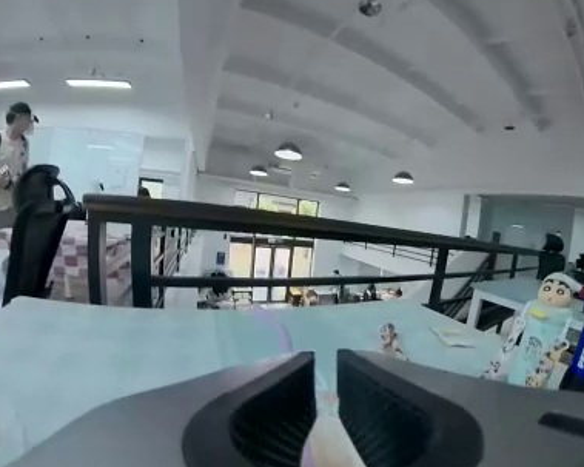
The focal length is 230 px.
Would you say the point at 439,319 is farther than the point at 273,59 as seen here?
No

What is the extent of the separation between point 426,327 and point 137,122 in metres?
5.922

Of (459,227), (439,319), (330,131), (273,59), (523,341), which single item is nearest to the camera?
(523,341)

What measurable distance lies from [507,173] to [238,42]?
6233mm

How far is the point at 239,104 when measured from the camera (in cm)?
535.2

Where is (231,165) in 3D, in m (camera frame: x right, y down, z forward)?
(-1.853, -2.065, 7.012)

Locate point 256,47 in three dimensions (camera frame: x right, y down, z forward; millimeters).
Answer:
(-683, -3119, 3372)

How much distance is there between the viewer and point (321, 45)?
123.36 inches

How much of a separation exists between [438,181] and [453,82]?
295.4 centimetres

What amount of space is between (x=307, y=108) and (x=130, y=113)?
392.5cm

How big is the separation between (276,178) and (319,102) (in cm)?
280.3

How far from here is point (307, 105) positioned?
5081mm

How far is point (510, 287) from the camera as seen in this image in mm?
1146

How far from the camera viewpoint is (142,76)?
12.570ft

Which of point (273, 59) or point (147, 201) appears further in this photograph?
point (273, 59)

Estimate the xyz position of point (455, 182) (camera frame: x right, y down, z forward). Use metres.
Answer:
(4.267, -1.417, 5.178)

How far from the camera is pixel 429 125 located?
5019mm

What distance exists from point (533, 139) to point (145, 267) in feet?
22.561

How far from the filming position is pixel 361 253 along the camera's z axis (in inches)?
285.34

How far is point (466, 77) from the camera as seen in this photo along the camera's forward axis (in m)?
2.980

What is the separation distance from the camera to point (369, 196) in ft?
24.302

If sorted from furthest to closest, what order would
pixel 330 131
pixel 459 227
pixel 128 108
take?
pixel 330 131 → pixel 459 227 → pixel 128 108
